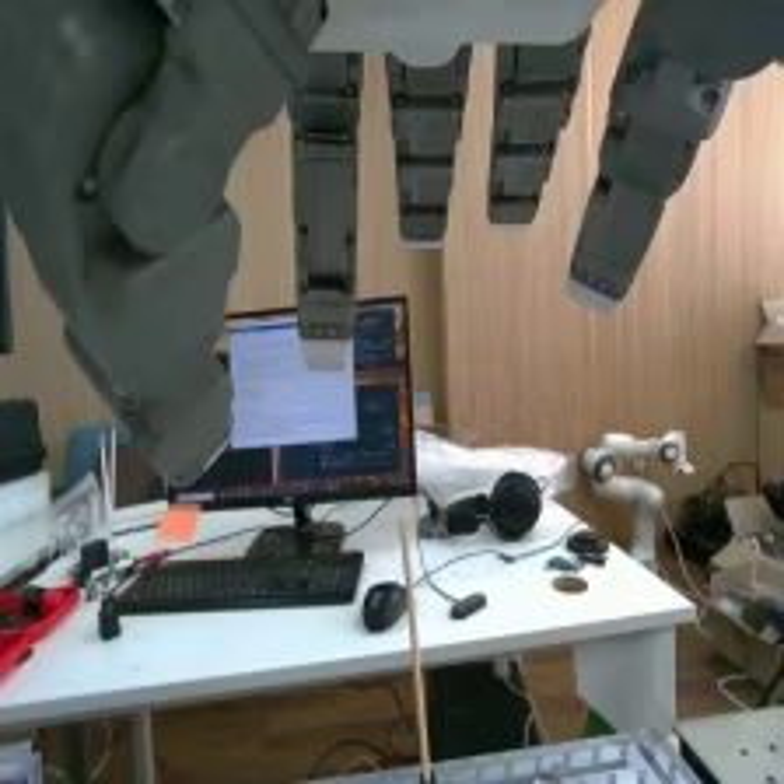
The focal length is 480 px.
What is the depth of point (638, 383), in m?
2.660
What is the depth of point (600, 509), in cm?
262.5
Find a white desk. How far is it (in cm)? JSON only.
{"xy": [523, 614], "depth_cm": 73.4}
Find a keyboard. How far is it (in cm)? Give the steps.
Pixel: (239, 582)
Opposite edges: (119, 593), (357, 578)
Apparent size = sqrt((357 - 119)**2 + (593 - 578)**2) = 238 px
True size ~ 42.7 cm
Distance = focal length * true size / apparent size = 480 * 42.7 / 238 = 86.1 cm
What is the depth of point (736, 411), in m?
2.769
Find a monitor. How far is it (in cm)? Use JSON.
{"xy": [295, 411], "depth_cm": 102.5}
